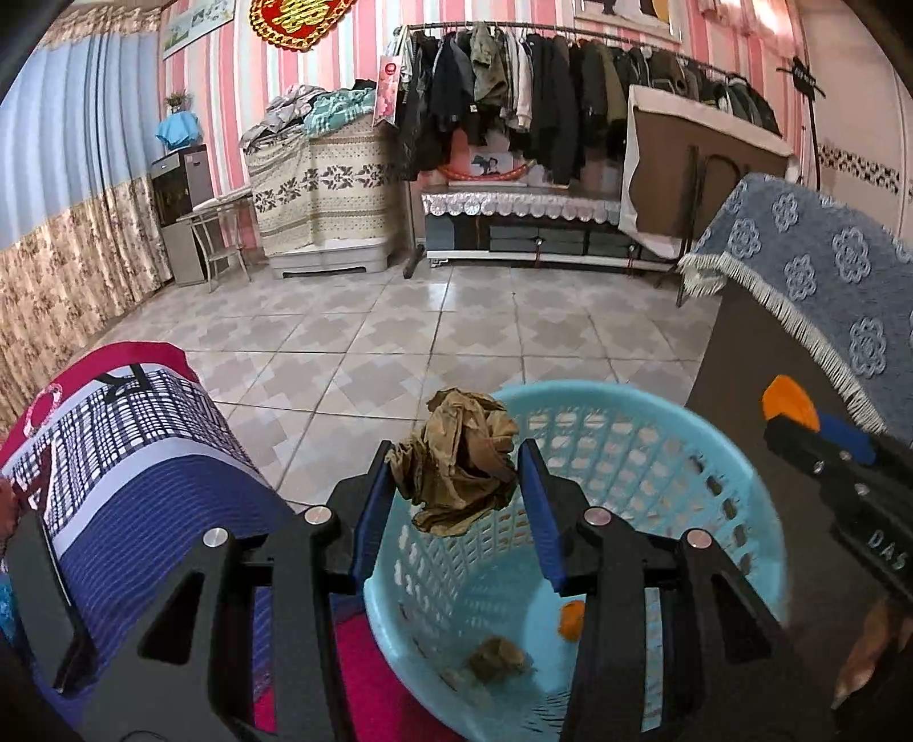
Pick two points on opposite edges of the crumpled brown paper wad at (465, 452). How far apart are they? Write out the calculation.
Actual size ≈ 4.4 cm
Opposite edges: (401, 495), (514, 421)
Apparent size = √((514 - 401)² + (495 - 421)²) = 135 px
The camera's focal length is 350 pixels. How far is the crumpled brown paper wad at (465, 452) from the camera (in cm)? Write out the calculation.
Distance from the camera = focal length × actual size / apparent size = 350 × 4.4 / 135 = 11.4 cm
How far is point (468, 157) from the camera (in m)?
1.78
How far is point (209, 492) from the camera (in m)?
0.18
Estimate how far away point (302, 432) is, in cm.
88.4
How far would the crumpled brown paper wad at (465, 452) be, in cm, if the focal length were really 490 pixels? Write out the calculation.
Distance from the camera = focal length × actual size / apparent size = 490 × 4.4 / 135 = 16.0 cm
